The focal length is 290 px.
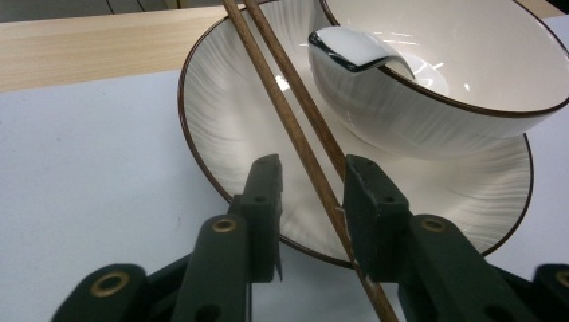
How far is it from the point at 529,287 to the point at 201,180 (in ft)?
0.418

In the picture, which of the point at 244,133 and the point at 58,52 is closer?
the point at 244,133

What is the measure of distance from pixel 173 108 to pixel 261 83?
5.3 cm

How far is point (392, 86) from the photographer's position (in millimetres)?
98

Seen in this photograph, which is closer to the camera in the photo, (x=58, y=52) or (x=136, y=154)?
(x=136, y=154)

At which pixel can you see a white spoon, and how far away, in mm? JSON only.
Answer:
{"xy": [349, 46], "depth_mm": 79}

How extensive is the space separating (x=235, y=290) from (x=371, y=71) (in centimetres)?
8.2

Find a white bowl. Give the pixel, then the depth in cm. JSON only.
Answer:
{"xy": [455, 86], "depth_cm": 15.8}

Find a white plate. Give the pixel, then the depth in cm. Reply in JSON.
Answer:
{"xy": [228, 114], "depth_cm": 15.7}

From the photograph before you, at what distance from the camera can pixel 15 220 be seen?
124 mm

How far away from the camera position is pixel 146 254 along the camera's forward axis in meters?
0.124

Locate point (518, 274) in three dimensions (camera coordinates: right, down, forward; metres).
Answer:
(0.117, 0.057, 0.144)

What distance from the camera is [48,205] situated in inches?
5.07

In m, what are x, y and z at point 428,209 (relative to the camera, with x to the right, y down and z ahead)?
(0.073, 0.025, 0.146)

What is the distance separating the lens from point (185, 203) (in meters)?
0.139

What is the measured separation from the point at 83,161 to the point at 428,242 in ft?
0.504

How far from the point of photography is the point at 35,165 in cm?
13.8

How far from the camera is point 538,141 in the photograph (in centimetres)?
19.9

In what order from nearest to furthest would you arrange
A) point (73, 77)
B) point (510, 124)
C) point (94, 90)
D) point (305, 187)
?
point (510, 124)
point (305, 187)
point (94, 90)
point (73, 77)

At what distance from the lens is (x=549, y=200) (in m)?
0.173
